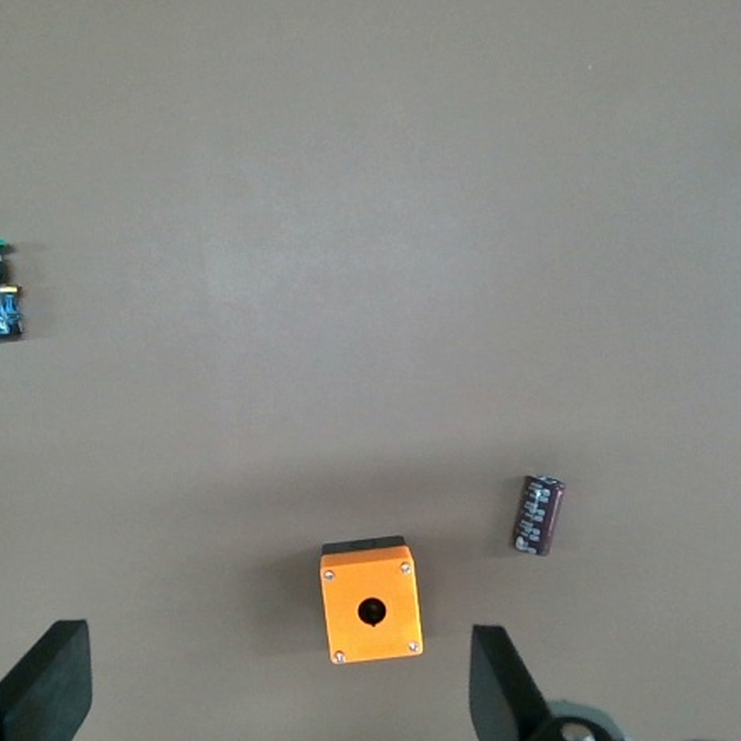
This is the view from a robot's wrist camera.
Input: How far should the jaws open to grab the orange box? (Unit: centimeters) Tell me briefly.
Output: Around 7.1 cm, I'd say.
